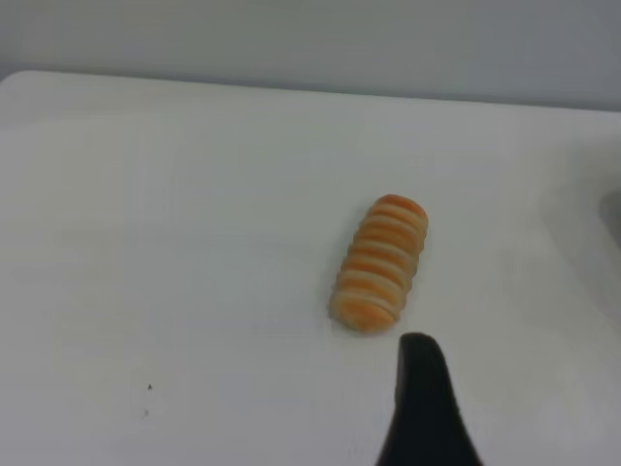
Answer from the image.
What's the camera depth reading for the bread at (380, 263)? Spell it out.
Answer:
fifty-two centimetres
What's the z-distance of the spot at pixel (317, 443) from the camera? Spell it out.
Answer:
forty-seven centimetres
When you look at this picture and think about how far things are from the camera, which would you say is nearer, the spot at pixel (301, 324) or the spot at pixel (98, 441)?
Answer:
the spot at pixel (98, 441)
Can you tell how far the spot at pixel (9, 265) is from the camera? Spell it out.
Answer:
fifty-three centimetres
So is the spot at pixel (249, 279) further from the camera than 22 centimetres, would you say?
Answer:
yes
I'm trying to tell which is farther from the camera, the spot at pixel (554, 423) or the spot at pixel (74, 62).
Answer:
the spot at pixel (74, 62)
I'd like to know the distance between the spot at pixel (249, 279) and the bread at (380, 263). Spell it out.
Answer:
twelve centimetres
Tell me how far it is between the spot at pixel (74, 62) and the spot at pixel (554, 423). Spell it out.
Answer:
sixty-four centimetres
